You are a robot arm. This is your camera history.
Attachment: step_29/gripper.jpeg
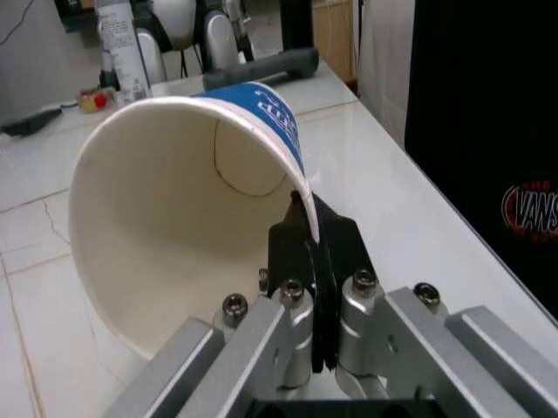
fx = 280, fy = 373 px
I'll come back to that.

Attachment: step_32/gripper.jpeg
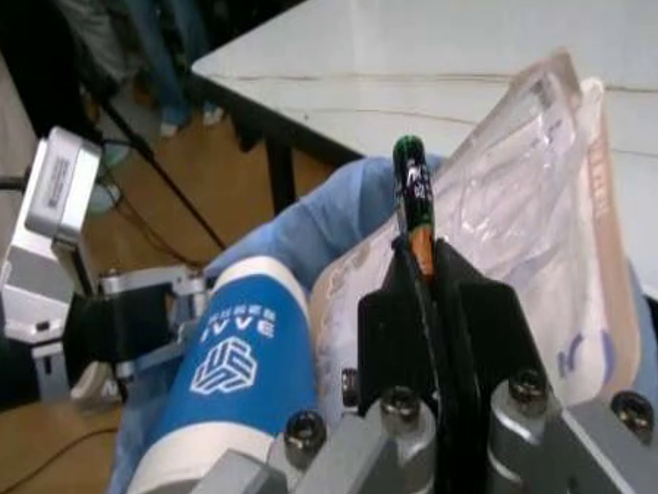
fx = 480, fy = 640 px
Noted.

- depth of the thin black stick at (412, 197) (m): 0.144
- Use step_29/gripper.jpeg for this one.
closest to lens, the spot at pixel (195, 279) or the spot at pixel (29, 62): spot at pixel (195, 279)
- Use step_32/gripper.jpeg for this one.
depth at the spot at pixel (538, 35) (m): 0.580
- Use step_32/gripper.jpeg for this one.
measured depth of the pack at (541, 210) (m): 0.175
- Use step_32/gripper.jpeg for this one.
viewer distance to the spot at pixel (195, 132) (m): 2.809
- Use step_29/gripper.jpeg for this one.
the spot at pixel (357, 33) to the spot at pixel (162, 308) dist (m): 2.038
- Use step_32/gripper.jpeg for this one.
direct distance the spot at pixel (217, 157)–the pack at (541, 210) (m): 2.454
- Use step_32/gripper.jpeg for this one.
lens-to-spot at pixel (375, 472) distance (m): 0.073
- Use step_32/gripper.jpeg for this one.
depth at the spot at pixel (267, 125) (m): 0.677
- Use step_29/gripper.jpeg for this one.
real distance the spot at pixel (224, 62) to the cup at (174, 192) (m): 0.794
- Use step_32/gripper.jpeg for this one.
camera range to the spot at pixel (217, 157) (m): 2.519
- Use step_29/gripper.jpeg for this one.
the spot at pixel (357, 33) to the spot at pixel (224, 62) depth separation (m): 0.992
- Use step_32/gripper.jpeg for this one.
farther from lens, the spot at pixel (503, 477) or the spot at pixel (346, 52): spot at pixel (346, 52)
